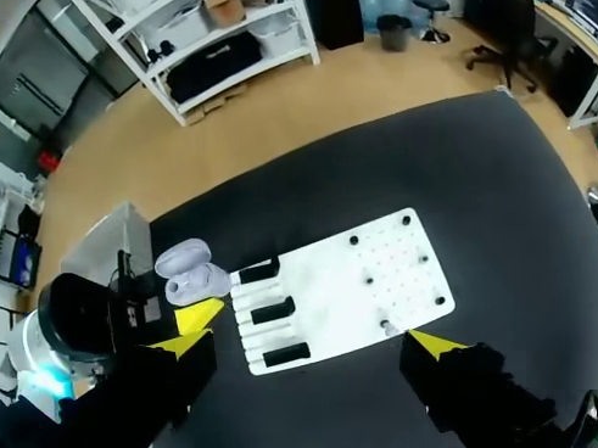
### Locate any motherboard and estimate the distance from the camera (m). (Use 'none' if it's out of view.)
none

